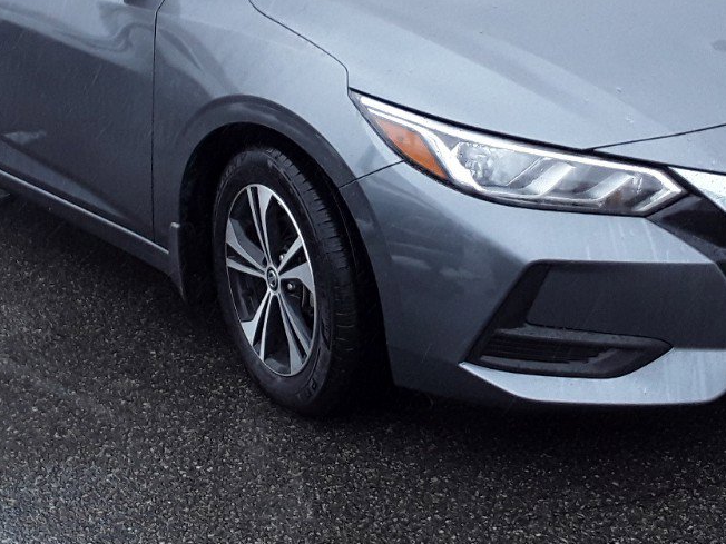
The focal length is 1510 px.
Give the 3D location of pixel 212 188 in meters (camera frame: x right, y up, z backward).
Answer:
(-0.40, 0.22, -4.00)

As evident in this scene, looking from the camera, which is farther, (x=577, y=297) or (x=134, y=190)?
(x=134, y=190)

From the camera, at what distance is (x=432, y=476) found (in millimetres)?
3595

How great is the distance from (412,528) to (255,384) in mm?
833

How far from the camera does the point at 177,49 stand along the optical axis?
12.9 feet

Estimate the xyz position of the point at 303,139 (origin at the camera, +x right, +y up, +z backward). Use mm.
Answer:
(-140, 312, -3542)

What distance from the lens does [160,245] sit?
413cm

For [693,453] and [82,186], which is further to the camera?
[82,186]

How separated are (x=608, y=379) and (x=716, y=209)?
0.44m

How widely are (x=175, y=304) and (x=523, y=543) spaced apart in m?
1.73

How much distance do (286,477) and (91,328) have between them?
1156 millimetres

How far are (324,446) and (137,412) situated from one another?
0.55 metres

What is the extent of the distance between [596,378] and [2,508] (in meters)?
1.38

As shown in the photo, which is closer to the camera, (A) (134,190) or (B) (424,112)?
(B) (424,112)

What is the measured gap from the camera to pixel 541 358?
11.0ft

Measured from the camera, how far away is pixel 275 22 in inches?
147

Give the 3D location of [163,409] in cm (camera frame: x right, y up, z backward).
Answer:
(-52, -36, -398)

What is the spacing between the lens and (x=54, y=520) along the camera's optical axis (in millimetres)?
3458

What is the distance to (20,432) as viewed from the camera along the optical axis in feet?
12.7

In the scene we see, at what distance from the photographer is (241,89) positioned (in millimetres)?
3695

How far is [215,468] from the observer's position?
366 cm
